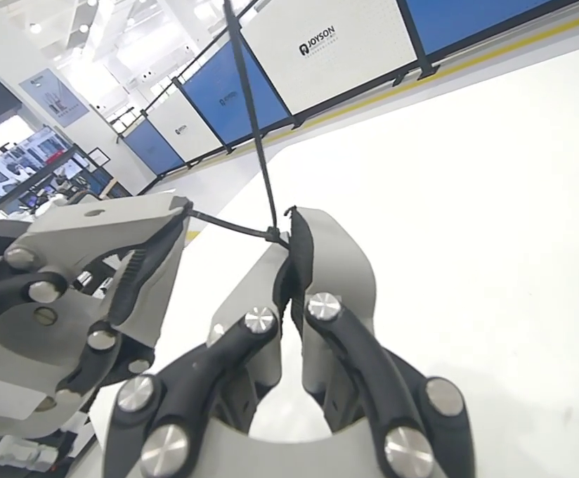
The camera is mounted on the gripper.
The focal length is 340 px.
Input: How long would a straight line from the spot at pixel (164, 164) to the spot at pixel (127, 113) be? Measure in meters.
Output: about 0.92 m
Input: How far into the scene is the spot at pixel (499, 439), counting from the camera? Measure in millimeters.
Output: about 146 mm
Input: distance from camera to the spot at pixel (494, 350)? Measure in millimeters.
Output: about 176 mm
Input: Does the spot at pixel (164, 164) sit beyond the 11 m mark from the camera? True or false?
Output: false
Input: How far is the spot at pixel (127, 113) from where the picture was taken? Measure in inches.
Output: about 184 in
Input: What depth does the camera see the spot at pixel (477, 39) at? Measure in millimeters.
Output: about 1921 mm
